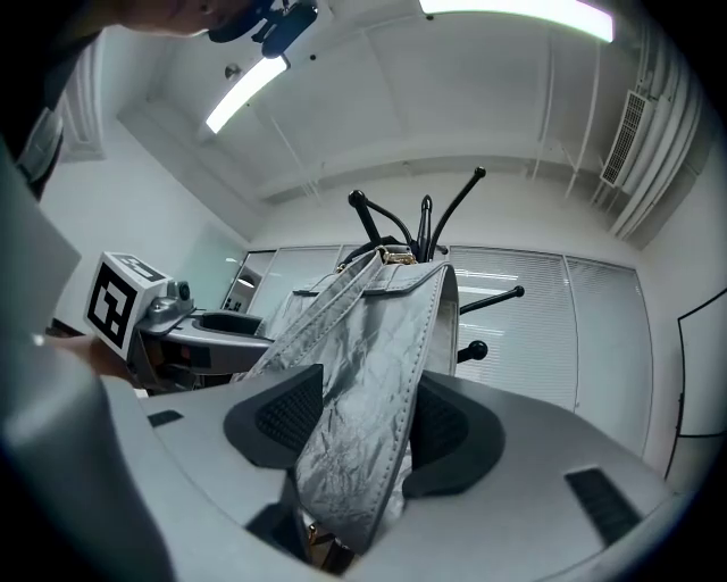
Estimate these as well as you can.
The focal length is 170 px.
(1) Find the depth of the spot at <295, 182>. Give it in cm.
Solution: The depth is 191.4 cm.
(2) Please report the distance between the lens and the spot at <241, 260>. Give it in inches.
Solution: About 83.9 in.
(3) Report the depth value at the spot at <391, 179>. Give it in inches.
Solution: 69.7 in, roughly.
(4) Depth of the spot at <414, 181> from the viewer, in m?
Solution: About 1.639 m from the camera.
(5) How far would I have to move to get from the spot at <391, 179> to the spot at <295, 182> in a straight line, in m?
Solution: 1.203 m or so.
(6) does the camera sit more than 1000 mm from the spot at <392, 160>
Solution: Yes
